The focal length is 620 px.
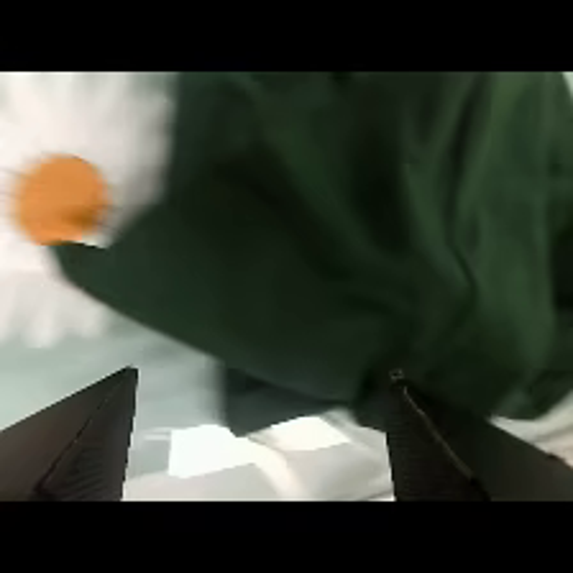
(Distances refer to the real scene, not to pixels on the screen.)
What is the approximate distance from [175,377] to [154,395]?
0.040 feet

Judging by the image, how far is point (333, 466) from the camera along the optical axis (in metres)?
0.344

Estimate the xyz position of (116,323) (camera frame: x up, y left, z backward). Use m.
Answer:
(-0.011, 0.063, -0.258)

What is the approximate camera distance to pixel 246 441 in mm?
310

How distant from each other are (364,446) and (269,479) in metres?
0.064

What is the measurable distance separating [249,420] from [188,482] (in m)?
0.042

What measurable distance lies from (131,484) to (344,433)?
0.123m

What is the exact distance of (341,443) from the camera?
34.4 cm

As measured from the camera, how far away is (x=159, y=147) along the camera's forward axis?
212 millimetres

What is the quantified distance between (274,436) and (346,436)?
0.159 feet

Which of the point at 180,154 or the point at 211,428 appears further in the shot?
the point at 211,428

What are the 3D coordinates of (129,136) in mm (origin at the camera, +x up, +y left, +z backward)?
(54, 47, -208)

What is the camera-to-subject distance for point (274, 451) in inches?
12.58

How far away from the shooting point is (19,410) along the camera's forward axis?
0.812 ft

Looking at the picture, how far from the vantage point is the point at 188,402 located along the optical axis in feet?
0.940

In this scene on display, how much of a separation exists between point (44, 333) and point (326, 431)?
0.533ft

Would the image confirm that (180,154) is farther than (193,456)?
No

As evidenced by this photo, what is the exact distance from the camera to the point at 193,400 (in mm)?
288

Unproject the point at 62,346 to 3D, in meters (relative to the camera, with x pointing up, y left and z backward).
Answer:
(-0.020, 0.083, -0.249)

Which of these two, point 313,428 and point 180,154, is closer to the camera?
point 180,154

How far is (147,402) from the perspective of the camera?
0.904ft
